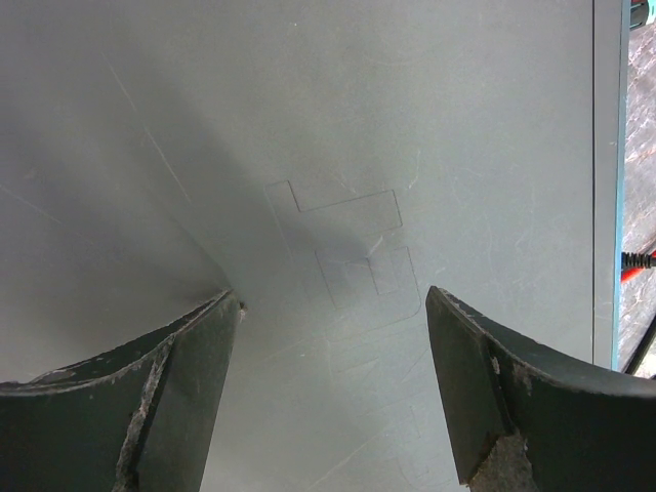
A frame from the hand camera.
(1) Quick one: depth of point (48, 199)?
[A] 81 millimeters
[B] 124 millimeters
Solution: B
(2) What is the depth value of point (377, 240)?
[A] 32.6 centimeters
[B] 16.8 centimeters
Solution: B
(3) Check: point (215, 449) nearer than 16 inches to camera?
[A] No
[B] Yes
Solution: B
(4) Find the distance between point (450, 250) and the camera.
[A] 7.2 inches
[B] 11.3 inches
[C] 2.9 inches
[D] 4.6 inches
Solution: A
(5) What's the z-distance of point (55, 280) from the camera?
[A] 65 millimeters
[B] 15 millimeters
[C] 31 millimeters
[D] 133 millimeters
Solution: D
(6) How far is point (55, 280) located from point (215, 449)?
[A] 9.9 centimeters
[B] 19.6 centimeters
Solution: A
